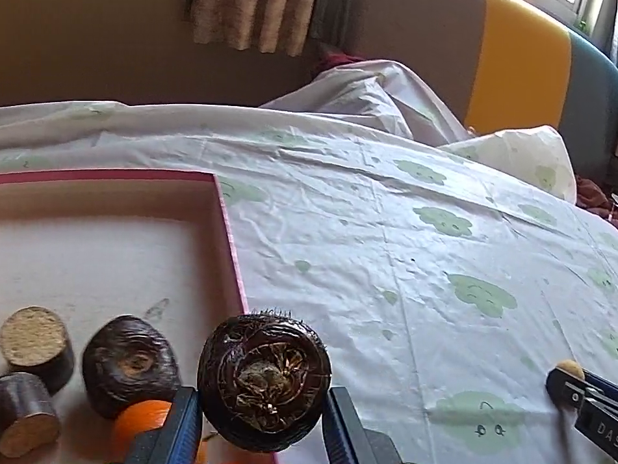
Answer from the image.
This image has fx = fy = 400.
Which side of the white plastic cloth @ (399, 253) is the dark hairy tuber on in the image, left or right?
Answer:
left
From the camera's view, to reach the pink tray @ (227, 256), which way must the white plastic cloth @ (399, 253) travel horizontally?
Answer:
left
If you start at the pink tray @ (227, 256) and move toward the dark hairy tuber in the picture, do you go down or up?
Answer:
down
